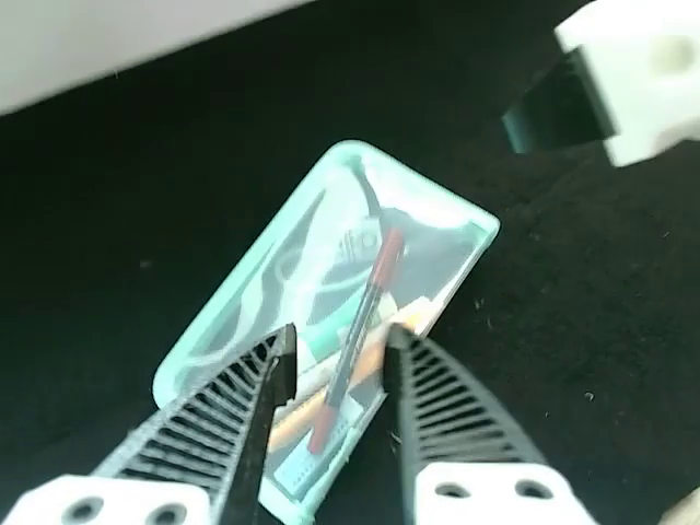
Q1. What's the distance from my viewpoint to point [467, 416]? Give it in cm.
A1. 9.6

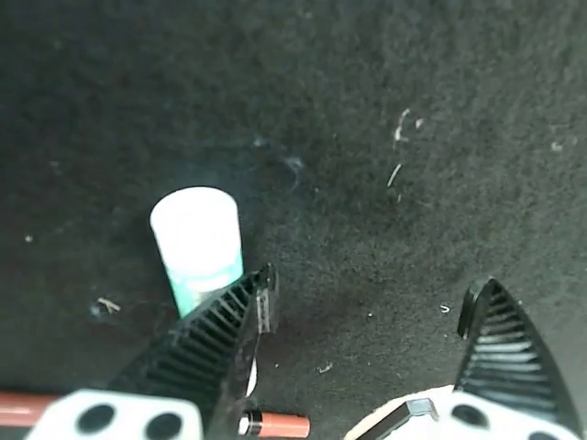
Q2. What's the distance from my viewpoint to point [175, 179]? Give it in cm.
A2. 12.4

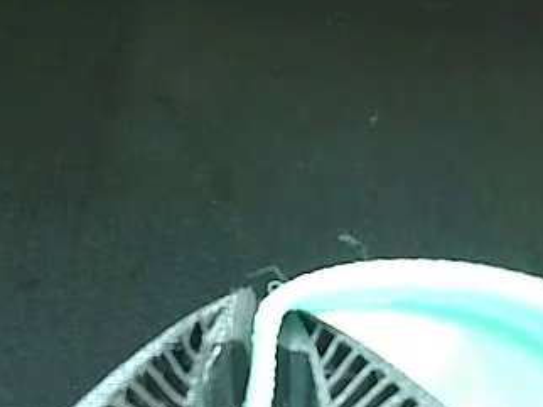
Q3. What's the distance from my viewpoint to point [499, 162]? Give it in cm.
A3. 27.9

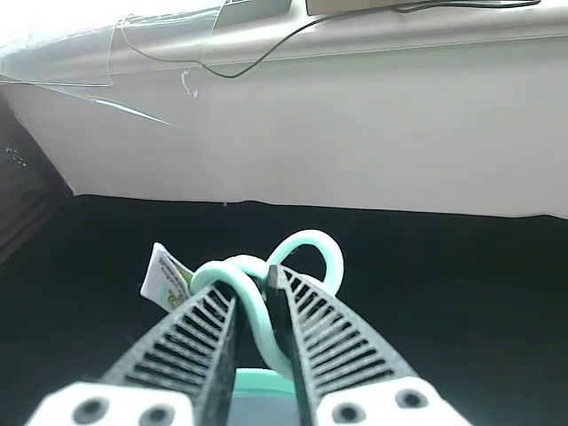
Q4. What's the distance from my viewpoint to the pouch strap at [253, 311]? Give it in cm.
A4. 11.7

